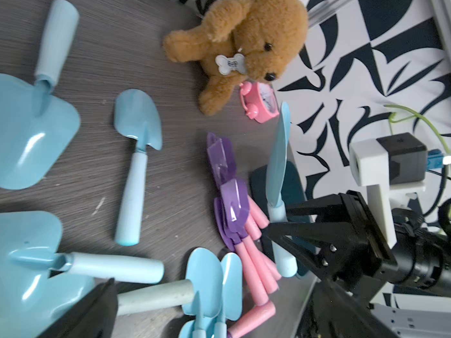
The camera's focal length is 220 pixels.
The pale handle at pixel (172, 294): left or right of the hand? left
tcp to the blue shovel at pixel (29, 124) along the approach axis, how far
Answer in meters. approx. 0.122m
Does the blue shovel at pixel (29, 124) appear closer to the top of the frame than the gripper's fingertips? yes
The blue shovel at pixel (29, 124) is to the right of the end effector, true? no
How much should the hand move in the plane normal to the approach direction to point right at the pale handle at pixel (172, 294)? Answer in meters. left 0.044m and down 0.136m
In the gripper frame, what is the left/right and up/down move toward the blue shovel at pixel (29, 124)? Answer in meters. left 0.157m and up 0.040m
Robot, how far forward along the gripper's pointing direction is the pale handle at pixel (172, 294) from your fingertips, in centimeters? approx. 9.8cm
